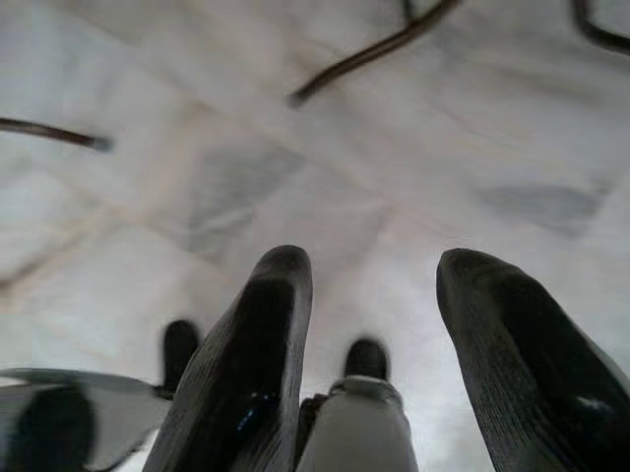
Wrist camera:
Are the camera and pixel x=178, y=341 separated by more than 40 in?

No

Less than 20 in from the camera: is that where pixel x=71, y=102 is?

No

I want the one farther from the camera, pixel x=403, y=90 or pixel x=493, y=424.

pixel x=403, y=90

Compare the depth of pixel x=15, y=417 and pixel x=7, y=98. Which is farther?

pixel x=7, y=98

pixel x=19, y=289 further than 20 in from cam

Yes

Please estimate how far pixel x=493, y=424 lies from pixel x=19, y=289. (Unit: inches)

35.4

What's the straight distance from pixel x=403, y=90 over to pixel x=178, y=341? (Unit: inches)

23.8

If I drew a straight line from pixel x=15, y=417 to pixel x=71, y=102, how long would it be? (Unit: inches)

28.8

